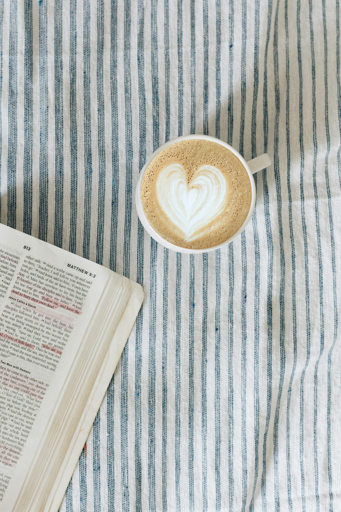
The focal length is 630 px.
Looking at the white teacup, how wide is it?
I'd estimate 92 millimeters.

